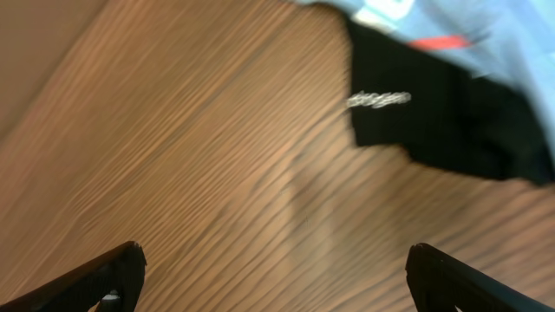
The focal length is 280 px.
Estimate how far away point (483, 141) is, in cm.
17.6
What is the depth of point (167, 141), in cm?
27.6
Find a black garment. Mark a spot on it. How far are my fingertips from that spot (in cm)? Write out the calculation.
Where the fingertips would meet: at (274, 258), depth ~ 9.5 cm
Black garment: at (463, 125), depth ~ 19.1 cm
Ahead = object depth - fingertip depth = 19.1 - 9.5 = 9.6 cm
Right of the fingertips ~ 12.9 cm
Down from the fingertips ~ -5.5 cm
Straight-line distance = sqrt(ahead**2 + right**2 + down**2) = sqrt(9.6**2 + 12.9**2 + (-5.5)**2) = 17.0 cm
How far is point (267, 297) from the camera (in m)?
0.24
